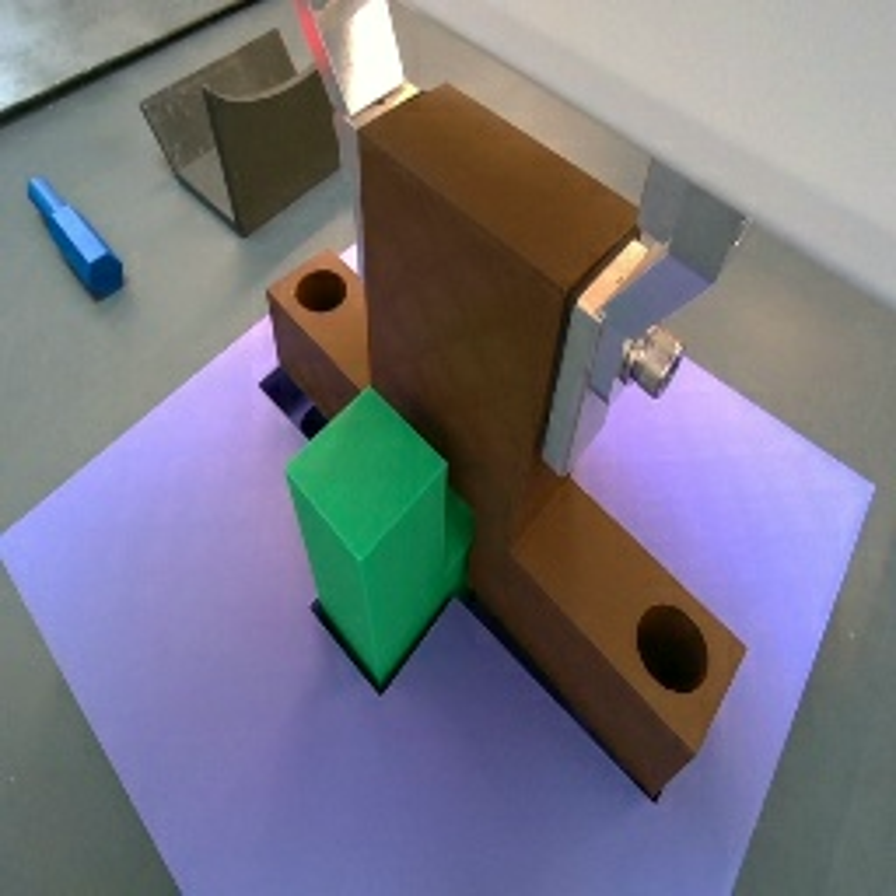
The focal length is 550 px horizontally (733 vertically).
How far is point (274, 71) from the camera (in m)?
0.427
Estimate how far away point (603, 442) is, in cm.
21.5
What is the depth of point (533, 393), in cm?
12.5
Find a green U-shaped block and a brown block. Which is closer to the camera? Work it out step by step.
Green U-shaped block: at (386, 537), depth ≈ 12.9 cm
Brown block: at (323, 355), depth ≈ 20.0 cm
Compare the depths: 12.9 < 20.0
Closer to the camera: green U-shaped block
